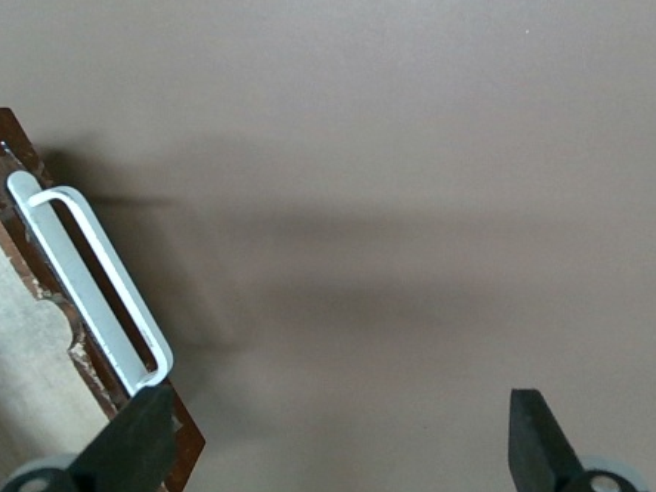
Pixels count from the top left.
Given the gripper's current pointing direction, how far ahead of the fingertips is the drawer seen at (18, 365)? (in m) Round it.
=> The drawer seen at (18, 365) is 0.28 metres ahead.
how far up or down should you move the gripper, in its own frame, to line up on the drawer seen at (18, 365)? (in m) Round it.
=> It's 0.14 metres down.
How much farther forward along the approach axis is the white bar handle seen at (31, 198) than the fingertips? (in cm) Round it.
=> 25 centimetres.
